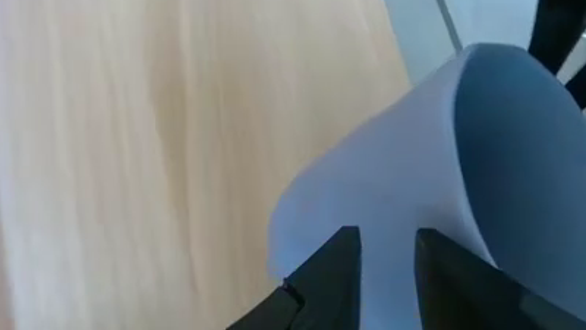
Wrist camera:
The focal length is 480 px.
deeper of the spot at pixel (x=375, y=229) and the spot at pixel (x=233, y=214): The spot at pixel (x=233, y=214)
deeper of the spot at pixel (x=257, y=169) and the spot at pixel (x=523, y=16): The spot at pixel (x=523, y=16)
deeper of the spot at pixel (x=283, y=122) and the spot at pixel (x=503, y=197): The spot at pixel (x=283, y=122)
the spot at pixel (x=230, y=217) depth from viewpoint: 0.179 m
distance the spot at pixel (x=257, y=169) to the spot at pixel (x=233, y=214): 0.022 m
